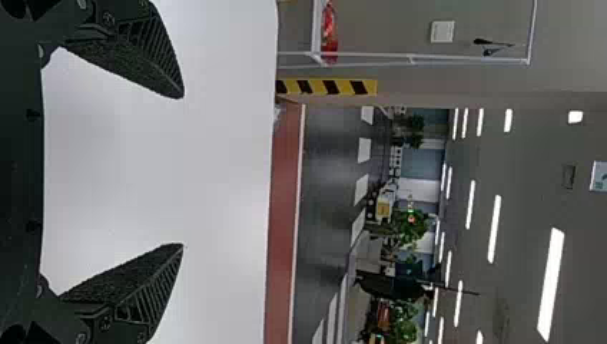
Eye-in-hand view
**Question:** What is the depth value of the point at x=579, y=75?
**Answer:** It's about 1638 mm away.

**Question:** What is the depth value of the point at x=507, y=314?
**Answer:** It's about 4723 mm away.

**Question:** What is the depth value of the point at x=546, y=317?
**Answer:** It's about 3418 mm away.

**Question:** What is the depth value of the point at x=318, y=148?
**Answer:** It's about 3739 mm away.

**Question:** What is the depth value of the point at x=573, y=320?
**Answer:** It's about 2994 mm away.

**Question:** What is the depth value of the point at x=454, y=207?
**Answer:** It's about 9814 mm away.

